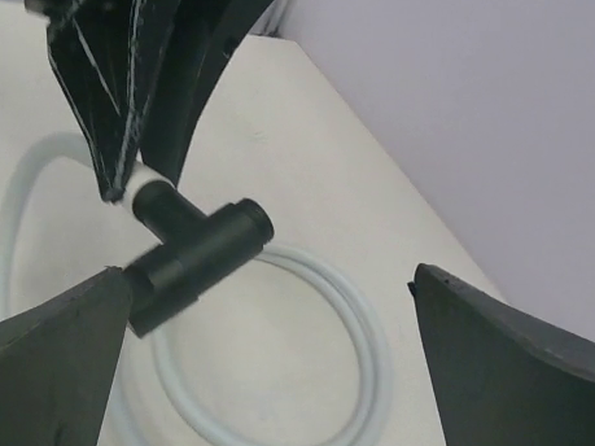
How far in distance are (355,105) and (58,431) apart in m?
0.796

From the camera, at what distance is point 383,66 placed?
2.597ft

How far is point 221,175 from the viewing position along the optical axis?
59.4 centimetres

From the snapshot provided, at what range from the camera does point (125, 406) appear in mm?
359

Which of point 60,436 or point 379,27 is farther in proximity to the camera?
point 379,27

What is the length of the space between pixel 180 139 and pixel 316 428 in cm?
29.6

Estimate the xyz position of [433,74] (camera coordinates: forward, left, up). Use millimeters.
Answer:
(721, -192, 210)

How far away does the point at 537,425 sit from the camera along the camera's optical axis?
82mm

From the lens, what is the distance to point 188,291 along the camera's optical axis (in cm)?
18.3

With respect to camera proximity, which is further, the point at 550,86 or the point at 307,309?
the point at 550,86

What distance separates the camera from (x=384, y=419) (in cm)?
44.5

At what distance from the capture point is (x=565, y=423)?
0.074 m

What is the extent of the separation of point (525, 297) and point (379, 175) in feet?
0.836

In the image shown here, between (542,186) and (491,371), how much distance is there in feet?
1.915

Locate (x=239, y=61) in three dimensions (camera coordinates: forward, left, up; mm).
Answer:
(807, 94, 259)

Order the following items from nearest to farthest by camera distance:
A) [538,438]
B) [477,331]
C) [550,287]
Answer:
[538,438], [477,331], [550,287]

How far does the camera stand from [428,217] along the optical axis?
0.725 meters

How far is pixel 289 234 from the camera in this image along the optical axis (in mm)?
575

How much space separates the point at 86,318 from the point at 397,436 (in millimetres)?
403

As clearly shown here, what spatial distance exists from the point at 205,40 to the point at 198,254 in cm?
9.9

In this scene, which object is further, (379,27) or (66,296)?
(379,27)

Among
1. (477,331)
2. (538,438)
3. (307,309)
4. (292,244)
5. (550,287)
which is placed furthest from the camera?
(550,287)

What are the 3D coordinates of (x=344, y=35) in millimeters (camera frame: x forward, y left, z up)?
(850, -78, 315)
